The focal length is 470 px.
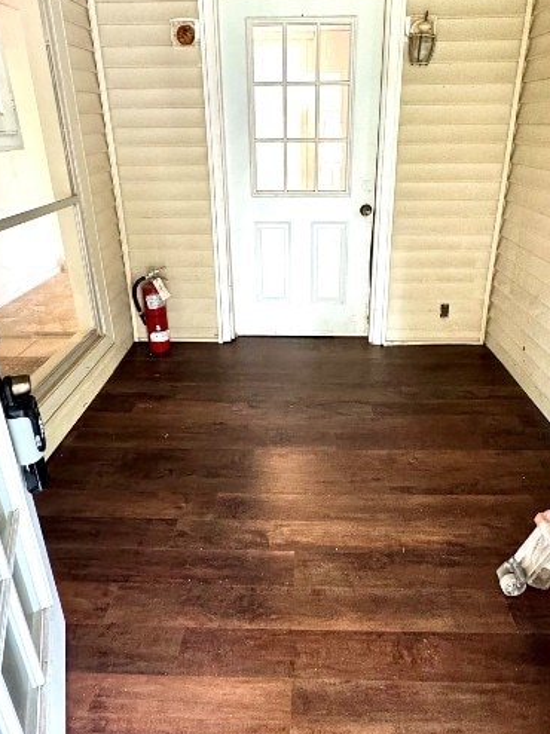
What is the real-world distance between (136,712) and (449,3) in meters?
3.08

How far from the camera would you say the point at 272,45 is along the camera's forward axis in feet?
7.52

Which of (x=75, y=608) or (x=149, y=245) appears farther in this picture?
(x=149, y=245)

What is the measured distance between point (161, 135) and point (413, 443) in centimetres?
211

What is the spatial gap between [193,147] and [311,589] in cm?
222

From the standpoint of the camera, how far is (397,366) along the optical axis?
278cm

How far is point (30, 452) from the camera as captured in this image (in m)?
1.21

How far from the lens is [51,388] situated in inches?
87.3

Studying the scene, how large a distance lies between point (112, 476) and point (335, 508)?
923 millimetres

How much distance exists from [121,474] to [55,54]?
1.92 meters

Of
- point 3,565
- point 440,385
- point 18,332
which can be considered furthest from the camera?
point 18,332

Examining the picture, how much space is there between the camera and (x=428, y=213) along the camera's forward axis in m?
2.62

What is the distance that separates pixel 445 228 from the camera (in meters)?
2.66

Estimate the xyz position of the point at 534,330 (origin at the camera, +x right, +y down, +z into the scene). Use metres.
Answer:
(1.33, -0.21, 2.36)

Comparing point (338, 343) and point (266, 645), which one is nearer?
point (266, 645)

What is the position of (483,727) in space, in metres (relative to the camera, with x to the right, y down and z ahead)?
(0.51, 0.85, 1.30)

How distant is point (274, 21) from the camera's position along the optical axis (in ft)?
7.33

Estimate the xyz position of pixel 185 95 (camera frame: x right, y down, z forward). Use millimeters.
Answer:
(-497, -1510, 2396)

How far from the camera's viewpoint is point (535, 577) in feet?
5.01

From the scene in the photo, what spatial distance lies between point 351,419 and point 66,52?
2.24 m

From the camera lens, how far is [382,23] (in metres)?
2.19

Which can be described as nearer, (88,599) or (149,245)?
(88,599)

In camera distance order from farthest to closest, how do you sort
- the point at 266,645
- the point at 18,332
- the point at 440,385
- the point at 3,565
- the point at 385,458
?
the point at 18,332
the point at 440,385
the point at 385,458
the point at 266,645
the point at 3,565
